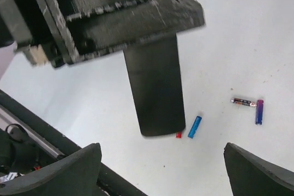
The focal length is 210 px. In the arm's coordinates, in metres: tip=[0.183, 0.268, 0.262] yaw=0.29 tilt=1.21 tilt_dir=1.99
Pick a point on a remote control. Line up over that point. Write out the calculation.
Remote control: pixel (155, 93)
Spot straight below the gripper: (208, 172)
Gap right in the image ≈ -0.004 m
Gap up in the image ≈ 0.041 m
Image right, in the arm's axes = (cos(yaw), sin(yaw)) = (cos(0.29), sin(0.29)) = (0.958, 0.286)
Image up, in the arm's axes = (-sin(yaw), cos(yaw)) = (-0.286, 0.958)
Move = gap right * image right + gap up * image up = -0.004 * (0.958, 0.286) + 0.041 * (-0.286, 0.958) = (-0.016, 0.038) m
New position = tip + move = (0.183, 0.268) + (-0.016, 0.038) = (0.167, 0.306) m
Length of the move = sqrt((-0.016)^2 + 0.038^2) = 0.041 m
Lined up already (within 0.02 m)? 0.041 >= 0.02, so no
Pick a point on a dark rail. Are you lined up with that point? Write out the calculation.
Dark rail: pixel (112, 191)
Spot straight below the gripper: (208, 172)
Gap right in the image ≈ -0.194 m
Gap up in the image ≈ -0.031 m
Image right, in the arm's axes = (cos(yaw), sin(yaw)) = (cos(0.29), sin(0.29)) = (0.958, 0.286)
Image up, in the arm's axes = (-sin(yaw), cos(yaw)) = (-0.286, 0.958)
Move = gap right * image right + gap up * image up = -0.194 * (0.958, 0.286) + (-0.031) * (-0.286, 0.958) = (-0.177, -0.085) m
New position = tip + move = (0.183, 0.268) + (-0.177, -0.085) = (0.006, 0.183) m
Length of the move = sqrt((-0.177)^2 + (-0.085)^2) = 0.196 m
Lined up (within 0.02 m)? 0.196 >= 0.02, so no
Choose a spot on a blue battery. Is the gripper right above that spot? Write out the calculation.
Blue battery: pixel (194, 126)
Spot straight below the gripper: (208, 172)
Gap right in the image ≈ -0.018 m
Gap up in the image ≈ 0.082 m
Image right, in the arm's axes = (cos(yaw), sin(yaw)) = (cos(0.29), sin(0.29)) = (0.958, 0.286)
Image up, in the arm's axes = (-sin(yaw), cos(yaw)) = (-0.286, 0.958)
Move = gap right * image right + gap up * image up = -0.018 * (0.958, 0.286) + 0.082 * (-0.286, 0.958) = (-0.041, 0.073) m
New position = tip + move = (0.183, 0.268) + (-0.041, 0.073) = (0.142, 0.341) m
Length of the move = sqrt((-0.041)^2 + 0.073^2) = 0.084 m
Lined up (within 0.02 m)? 0.084 >= 0.02, so no
